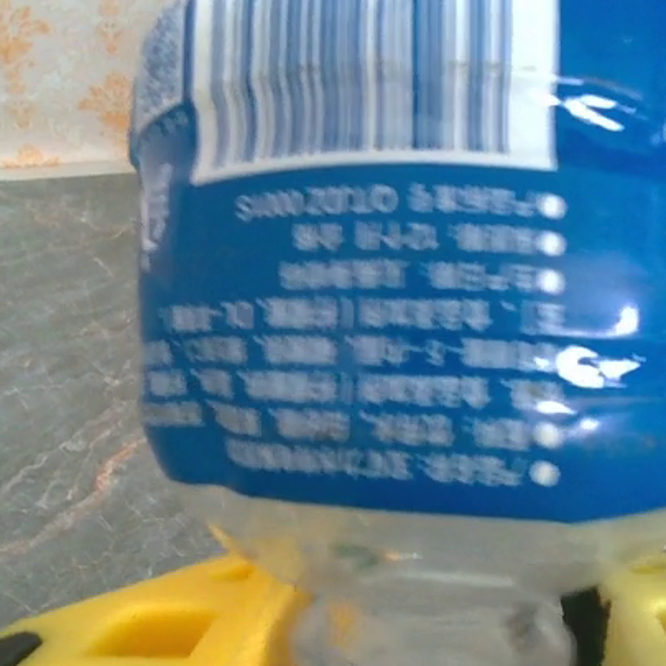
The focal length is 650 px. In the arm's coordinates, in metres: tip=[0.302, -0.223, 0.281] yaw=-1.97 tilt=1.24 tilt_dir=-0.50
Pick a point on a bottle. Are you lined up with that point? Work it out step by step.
Bottle: at (444, 188)
Going straight down, the gripper lands at: (432, 569)
Offset right in the picture ≈ -0.015 m
Offset up in the picture ≈ 0.003 m
Picture right, in the arm's axes = (cos(yaw), sin(yaw)) = (cos(-1.97), sin(-1.97)) = (-0.389, -0.921)
Picture up, in the arm's axes = (-sin(yaw), cos(yaw)) = (0.921, -0.389)
Move = offset right × picture right + offset up × picture up = -0.015 × (-0.389, -0.921) + 0.003 × (0.921, -0.389) = (0.009, 0.013) m
Goal = tip + move = (0.302, -0.223) + (0.009, 0.013) = (0.311, -0.210) m
Length of the move = √(0.009² + 0.013²) = 0.016 m
Lined up (within 0.02 m)? 0.016 < 0.02, so yes
